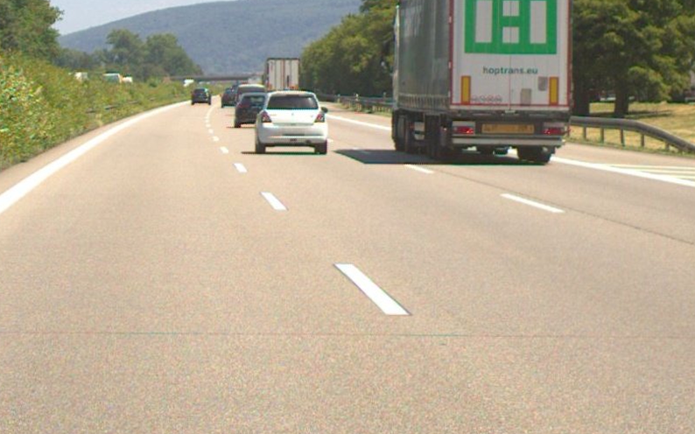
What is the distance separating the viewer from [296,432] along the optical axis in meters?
13.3

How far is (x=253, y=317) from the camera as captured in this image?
1969cm

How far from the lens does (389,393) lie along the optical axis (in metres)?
15.0

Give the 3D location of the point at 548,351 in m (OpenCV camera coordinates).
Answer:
(1.17, 0.77, 17.60)

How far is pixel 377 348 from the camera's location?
695 inches

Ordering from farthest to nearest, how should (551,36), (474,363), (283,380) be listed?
(551,36) > (474,363) > (283,380)

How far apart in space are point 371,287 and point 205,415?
896 cm

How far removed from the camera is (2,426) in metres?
13.3

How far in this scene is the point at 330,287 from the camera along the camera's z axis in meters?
22.9

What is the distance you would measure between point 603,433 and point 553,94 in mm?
48070

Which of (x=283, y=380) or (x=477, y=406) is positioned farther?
(x=283, y=380)

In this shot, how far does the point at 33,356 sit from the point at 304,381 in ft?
6.42

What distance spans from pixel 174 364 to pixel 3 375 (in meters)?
1.23

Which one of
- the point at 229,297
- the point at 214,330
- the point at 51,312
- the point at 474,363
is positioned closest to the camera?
the point at 474,363

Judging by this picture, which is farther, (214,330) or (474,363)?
(214,330)

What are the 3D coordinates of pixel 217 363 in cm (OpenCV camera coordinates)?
(-72, 81, 1658)

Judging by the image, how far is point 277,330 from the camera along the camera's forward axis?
18906mm

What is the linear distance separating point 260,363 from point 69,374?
1310 mm

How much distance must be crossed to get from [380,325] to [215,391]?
14.6ft

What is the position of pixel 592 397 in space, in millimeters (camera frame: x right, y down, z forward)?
(1216, 892, 15041)

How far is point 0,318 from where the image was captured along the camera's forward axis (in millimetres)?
19206

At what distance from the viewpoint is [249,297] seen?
21643 millimetres

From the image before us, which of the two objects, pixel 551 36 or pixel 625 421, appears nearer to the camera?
pixel 625 421
